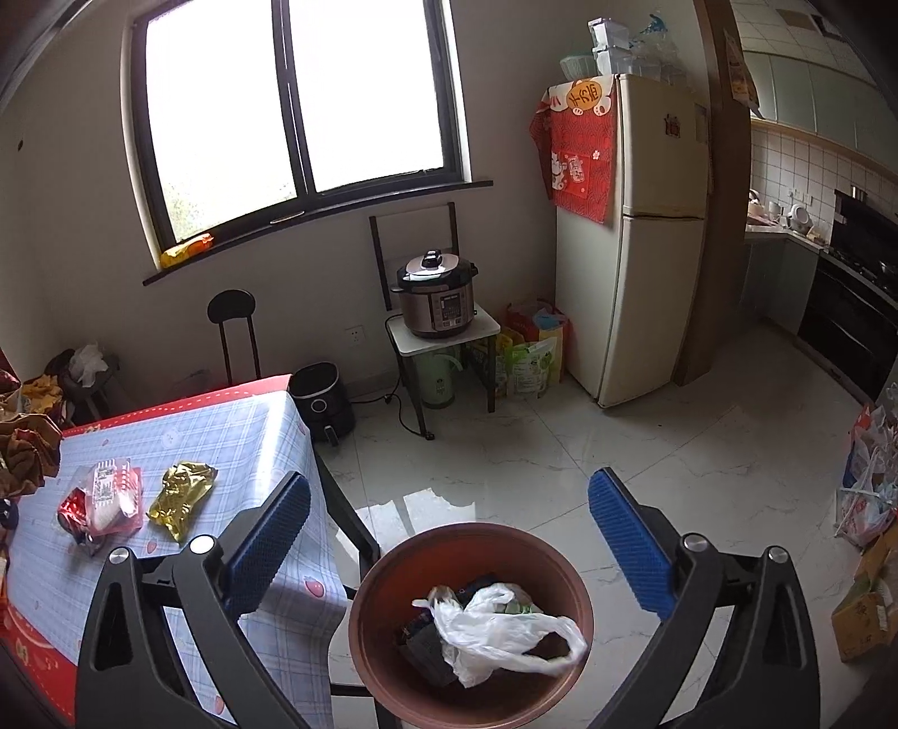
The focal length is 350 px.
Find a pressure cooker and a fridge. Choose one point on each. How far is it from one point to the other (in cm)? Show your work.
Pressure cooker: pixel (435, 289), depth ≈ 111.4 cm
Fridge: pixel (624, 274), depth ≈ 104.8 cm
Offset across the image ≈ 65.7 cm
Depth offset = 111.4 - 104.8 = 6.6 cm
Straight-line distance = sqrt(offset across the image^2 + depth offset^2) = sqrt(65.7^2 + 6.6^2) = 66.0 cm
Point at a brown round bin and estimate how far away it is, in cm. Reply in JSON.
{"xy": [453, 555], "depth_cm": 38.2}
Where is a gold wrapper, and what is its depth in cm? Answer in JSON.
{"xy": [188, 481], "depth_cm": 39.4}
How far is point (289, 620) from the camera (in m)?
0.27
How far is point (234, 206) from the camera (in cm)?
115.4
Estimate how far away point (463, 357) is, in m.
1.65
